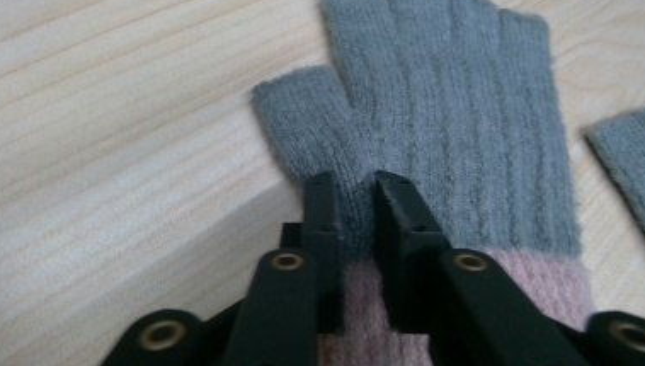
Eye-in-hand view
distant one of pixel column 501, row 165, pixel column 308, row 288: pixel column 501, row 165
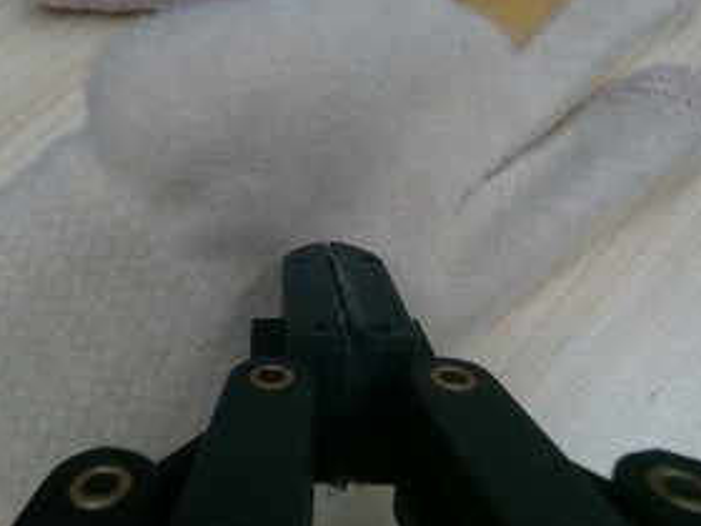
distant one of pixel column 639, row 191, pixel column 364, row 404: pixel column 639, row 191
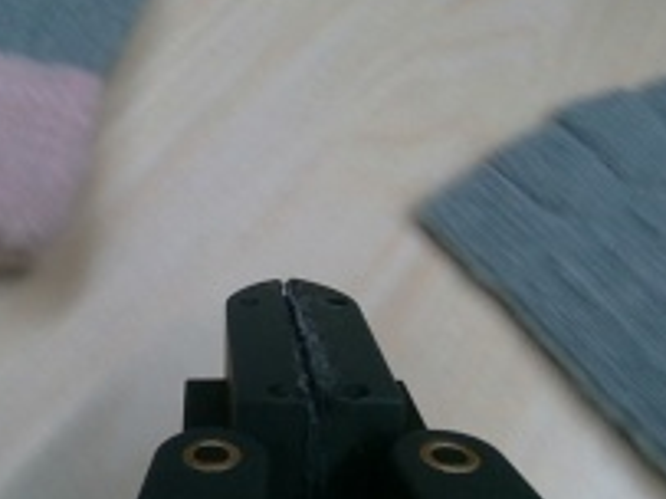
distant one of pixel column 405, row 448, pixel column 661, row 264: pixel column 661, row 264
